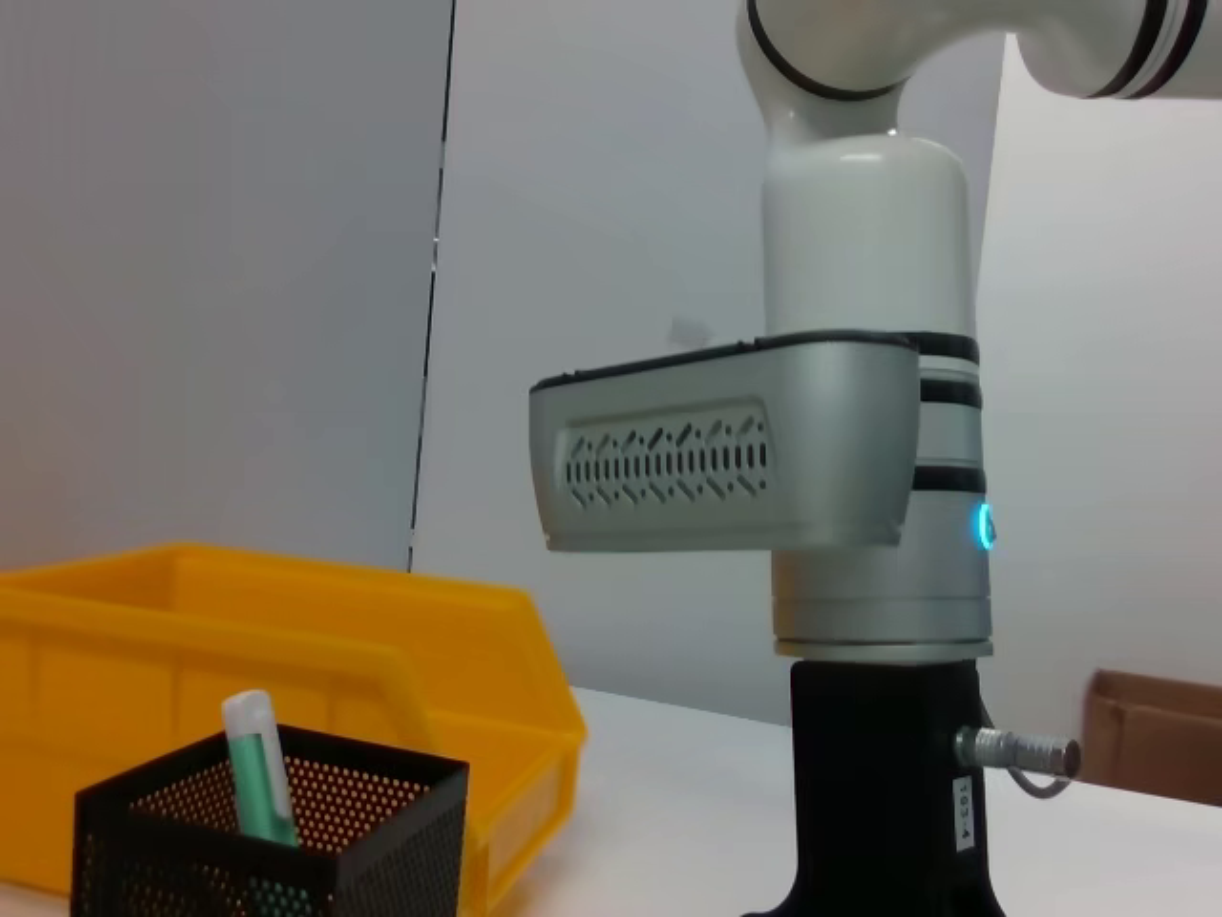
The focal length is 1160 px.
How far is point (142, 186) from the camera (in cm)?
59.2
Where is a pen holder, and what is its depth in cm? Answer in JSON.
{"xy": [365, 841], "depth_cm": 27.0}
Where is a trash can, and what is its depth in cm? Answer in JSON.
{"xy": [289, 652], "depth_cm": 41.2}
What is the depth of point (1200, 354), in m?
2.647
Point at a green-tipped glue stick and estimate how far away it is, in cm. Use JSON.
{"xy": [258, 767], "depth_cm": 32.3}
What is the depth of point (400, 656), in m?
0.403
